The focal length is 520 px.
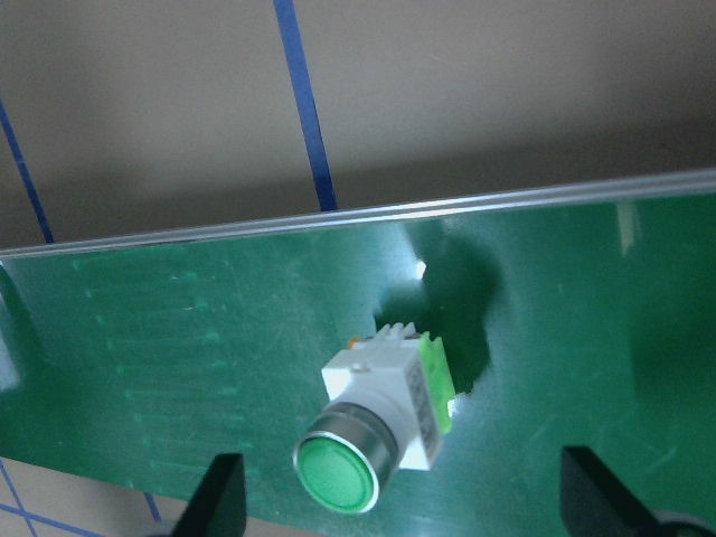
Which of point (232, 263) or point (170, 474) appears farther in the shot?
point (170, 474)

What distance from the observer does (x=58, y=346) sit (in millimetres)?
289

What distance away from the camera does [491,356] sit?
0.607ft

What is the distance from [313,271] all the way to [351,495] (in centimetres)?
8.2

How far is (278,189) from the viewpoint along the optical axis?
0.278 metres

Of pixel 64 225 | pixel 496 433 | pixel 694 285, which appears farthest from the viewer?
pixel 64 225

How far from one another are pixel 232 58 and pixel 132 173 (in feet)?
0.354

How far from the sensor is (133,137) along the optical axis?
1.020 ft

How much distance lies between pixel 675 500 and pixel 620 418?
3.4 cm

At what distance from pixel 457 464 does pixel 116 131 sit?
271 mm

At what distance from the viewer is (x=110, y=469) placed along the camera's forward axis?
31.1 cm

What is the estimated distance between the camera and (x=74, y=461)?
0.326m

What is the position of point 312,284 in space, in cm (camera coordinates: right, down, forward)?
(-2.0, 0.7, 20.4)

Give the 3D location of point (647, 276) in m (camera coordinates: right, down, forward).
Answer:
(0.084, 0.003, 0.153)

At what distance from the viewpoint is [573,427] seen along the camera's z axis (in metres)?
0.181

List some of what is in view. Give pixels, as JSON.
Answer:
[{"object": "button", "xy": [380, 431]}]

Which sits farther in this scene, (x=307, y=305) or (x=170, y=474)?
(x=170, y=474)

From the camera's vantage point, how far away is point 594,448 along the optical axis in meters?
0.180
